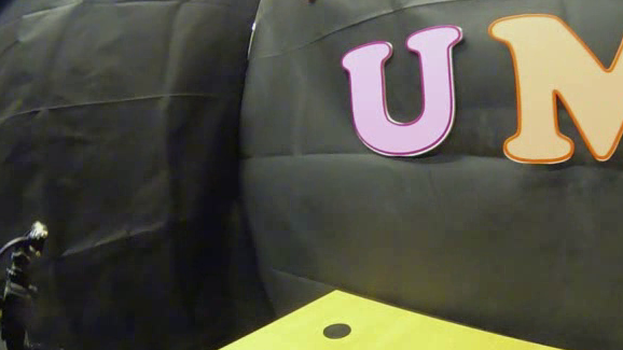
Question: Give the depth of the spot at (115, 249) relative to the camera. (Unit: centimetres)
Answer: The camera is 86.8 cm from the spot at (115, 249).

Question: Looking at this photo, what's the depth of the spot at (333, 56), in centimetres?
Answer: Looks like 87.5 cm.

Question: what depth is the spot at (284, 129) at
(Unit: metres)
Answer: 1.011 m.

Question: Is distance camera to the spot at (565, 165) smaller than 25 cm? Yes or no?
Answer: no

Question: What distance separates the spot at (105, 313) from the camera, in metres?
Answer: 0.802 m from the camera.

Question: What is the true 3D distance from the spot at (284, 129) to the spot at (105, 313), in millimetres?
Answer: 757 mm

